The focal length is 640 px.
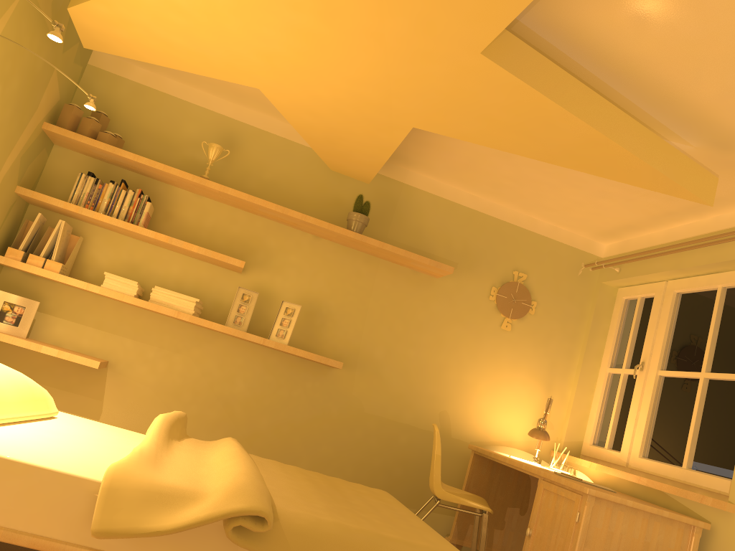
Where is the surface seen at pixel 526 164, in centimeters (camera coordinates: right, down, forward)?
(95, -66, 380)

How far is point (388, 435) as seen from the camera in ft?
13.8

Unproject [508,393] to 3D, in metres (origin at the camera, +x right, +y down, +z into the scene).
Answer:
(0.99, 0.83, 4.45)

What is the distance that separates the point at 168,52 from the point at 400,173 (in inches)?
71.2

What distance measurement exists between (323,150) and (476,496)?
231 centimetres

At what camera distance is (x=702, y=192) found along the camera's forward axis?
3014mm

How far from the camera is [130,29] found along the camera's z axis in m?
3.05

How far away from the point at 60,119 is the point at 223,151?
0.97 m

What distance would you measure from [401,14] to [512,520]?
3274mm

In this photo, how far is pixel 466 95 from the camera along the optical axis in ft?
8.91

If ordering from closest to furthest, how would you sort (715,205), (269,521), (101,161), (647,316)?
1. (269,521)
2. (715,205)
3. (101,161)
4. (647,316)

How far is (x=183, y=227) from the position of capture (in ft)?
13.3

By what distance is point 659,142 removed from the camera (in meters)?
2.87

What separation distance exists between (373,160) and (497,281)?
54.0 inches

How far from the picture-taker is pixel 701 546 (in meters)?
3.06

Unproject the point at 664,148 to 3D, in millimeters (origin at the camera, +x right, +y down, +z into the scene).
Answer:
(1345, -574, 2884)

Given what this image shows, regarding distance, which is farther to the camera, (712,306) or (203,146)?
(203,146)

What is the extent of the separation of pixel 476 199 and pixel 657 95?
1892 mm

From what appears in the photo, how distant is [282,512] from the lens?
1901mm

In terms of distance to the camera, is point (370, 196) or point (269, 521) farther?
point (370, 196)

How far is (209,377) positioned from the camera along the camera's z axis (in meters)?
3.99

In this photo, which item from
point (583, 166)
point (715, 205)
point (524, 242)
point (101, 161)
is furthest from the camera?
point (524, 242)
